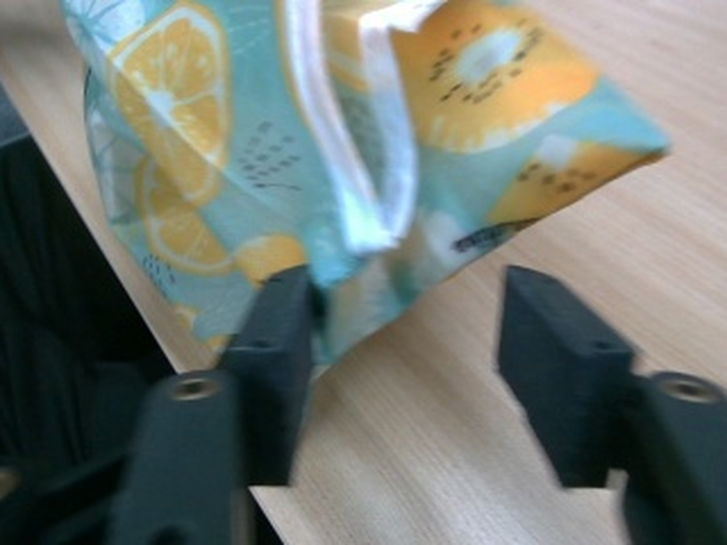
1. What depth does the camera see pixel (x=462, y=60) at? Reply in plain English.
The range from the camera to pixel (x=462, y=60) is 97 millimetres.
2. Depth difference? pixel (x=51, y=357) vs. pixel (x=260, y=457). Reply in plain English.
Measured from the camera, pixel (x=51, y=357) sits behind pixel (x=260, y=457) by 201 millimetres.
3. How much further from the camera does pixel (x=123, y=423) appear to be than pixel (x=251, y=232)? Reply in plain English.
The depth of pixel (x=123, y=423) minus the depth of pixel (x=251, y=232) comes out to 131 millimetres.
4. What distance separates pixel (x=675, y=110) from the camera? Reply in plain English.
In this image, the depth of pixel (x=675, y=110) is roughly 282 millimetres.
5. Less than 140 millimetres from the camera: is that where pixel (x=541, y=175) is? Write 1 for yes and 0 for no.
1
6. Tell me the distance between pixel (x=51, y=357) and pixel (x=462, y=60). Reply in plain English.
Taking depth into account, pixel (x=51, y=357) and pixel (x=462, y=60) are 280 millimetres apart.
